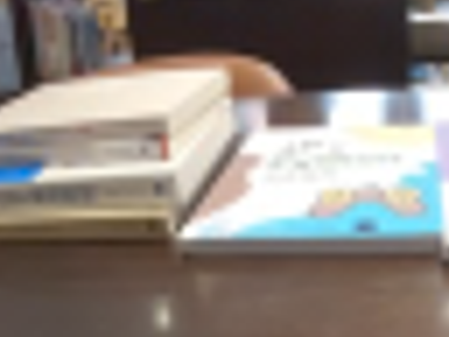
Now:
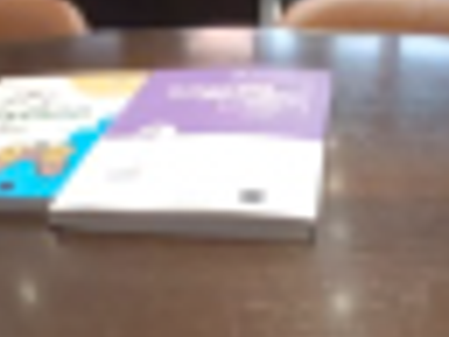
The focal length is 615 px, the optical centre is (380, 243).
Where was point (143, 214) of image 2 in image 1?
out of view
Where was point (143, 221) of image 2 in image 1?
out of view
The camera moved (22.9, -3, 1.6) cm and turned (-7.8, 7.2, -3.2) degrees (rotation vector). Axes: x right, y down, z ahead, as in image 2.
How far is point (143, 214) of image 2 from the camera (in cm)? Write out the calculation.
In image 1: out of view, so can't triangulate
Depth ≈ 40.0 cm
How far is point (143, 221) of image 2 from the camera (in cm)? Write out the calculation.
In image 1: out of view, so can't triangulate
Depth ≈ 40.1 cm
